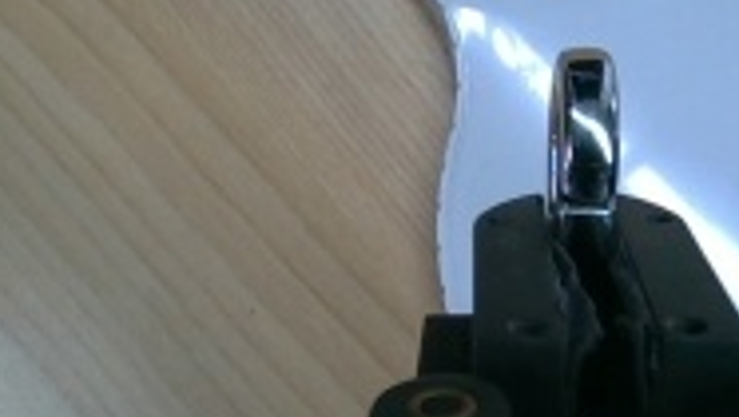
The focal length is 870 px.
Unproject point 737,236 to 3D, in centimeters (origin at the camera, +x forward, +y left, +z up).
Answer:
(20.3, -9.1, -0.7)

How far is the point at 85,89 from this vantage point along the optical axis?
9.56 inches

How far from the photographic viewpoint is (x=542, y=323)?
8.1 centimetres

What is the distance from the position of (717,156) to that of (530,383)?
15.1 cm

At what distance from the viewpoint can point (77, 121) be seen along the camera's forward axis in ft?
0.793

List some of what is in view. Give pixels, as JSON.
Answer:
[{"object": "ring", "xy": [586, 133]}]

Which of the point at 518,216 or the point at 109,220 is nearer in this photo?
the point at 518,216

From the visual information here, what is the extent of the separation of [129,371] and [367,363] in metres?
0.061

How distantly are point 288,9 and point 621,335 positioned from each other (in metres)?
0.172

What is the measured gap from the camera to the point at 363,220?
22.6cm

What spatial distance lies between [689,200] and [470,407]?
15.2cm

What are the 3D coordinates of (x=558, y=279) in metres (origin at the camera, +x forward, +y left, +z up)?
(0.091, -0.020, -0.008)

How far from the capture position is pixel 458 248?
0.212 metres

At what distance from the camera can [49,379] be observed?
23.2cm

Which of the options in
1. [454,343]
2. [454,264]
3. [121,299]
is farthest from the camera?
[121,299]

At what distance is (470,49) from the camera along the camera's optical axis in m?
0.219

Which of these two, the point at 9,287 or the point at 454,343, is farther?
the point at 9,287

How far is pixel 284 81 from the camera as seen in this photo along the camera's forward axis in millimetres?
235
